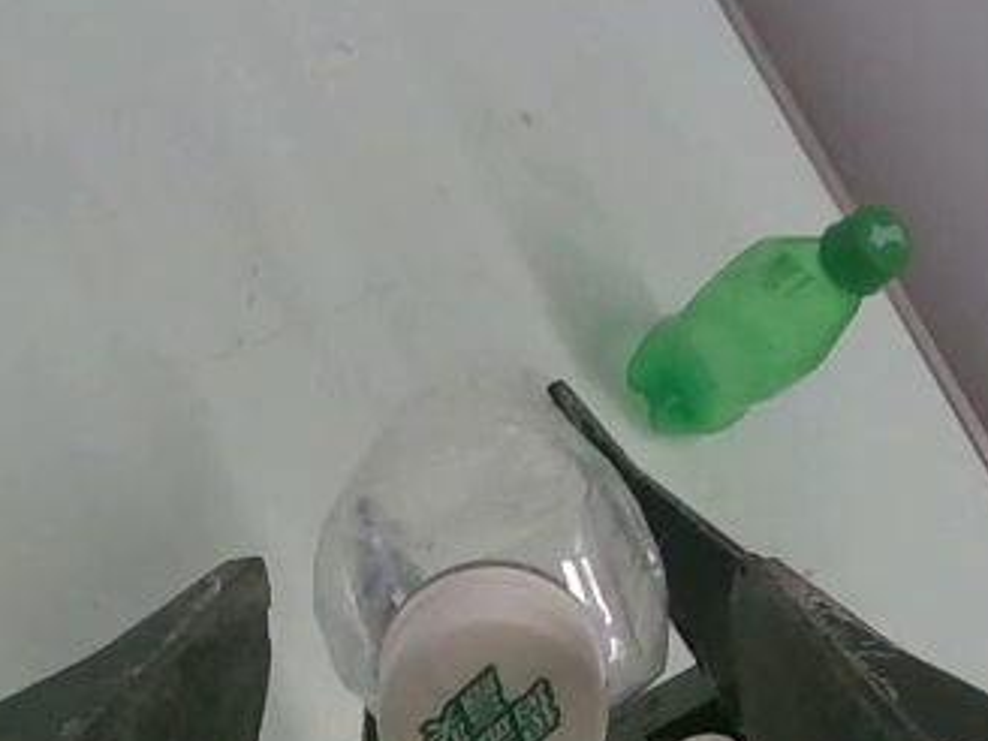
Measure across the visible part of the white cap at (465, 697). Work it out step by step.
True span ≈ 3.0 cm
Endpoints: (381, 697), (606, 697)
Span in the image = 606 - 381 = 225 px
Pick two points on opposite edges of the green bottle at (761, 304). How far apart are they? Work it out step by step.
True span ≈ 5.6 cm
Endpoints: (730, 265), (811, 366)
Span in the image = sqrt((811 - 730)^2 + (366 - 265)^2) = 129 px
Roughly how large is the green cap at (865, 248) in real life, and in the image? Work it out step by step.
True span ≈ 3.2 cm
Endpoints: (834, 280), (896, 218)
Span in the image = sqrt((896 - 834)^2 + (280 - 218)^2) = 88 px
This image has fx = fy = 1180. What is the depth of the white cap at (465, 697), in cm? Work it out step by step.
Depth = focal length * true span / span in the image = 1180 * 3.0 / 225 = 15.7 cm
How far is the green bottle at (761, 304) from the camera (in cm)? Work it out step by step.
Depth = focal length * true span / span in the image = 1180 * 5.6 / 129 = 51.2 cm
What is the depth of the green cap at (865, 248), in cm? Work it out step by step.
Depth = focal length * true span / span in the image = 1180 * 3.2 / 88 = 42.9 cm
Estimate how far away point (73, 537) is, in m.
0.448
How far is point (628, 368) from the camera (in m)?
0.577
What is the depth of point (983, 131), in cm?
67.6
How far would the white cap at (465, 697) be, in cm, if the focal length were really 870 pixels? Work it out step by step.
Depth = focal length * true span / span in the image = 870 * 3.0 / 225 = 11.6 cm
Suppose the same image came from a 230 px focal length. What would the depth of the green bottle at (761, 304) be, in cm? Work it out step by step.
Depth = focal length * true span / span in the image = 230 * 5.6 / 129 = 10.0 cm
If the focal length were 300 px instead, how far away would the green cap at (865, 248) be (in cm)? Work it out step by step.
Depth = focal length * true span / span in the image = 300 * 3.2 / 88 = 10.9 cm
